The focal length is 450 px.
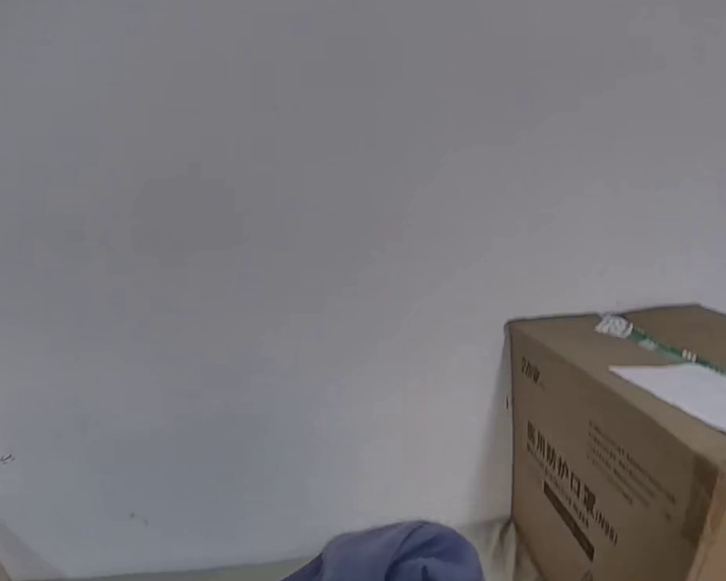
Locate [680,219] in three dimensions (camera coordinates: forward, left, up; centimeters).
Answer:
(90.9, -74.8, 22.0)

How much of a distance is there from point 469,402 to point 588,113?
2.266ft

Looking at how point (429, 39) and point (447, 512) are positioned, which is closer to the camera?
point (429, 39)

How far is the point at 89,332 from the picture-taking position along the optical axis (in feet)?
2.758

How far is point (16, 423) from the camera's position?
33.25 inches

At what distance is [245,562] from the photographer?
36.52 inches

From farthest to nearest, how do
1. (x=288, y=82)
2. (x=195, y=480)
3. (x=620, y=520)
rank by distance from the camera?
(x=195, y=480) → (x=288, y=82) → (x=620, y=520)

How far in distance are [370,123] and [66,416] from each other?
2.982 ft

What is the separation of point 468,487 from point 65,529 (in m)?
1.067

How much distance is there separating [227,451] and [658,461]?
2.703ft

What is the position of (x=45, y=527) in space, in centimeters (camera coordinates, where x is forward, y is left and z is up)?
(88.0, 87.3, -57.9)

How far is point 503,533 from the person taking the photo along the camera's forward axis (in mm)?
916

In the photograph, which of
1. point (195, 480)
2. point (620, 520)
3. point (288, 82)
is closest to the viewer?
point (620, 520)

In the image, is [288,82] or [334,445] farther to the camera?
[334,445]

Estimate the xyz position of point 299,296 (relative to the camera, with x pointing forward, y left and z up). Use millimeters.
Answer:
(873, 124, -10)

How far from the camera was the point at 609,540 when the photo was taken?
0.525 m

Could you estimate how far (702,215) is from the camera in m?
0.911

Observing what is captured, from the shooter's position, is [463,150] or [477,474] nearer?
[463,150]

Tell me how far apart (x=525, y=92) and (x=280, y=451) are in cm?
92.2

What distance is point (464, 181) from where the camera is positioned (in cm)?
86.9

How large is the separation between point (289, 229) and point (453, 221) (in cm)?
31.6

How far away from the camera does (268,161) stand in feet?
2.740

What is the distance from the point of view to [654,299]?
3.065ft
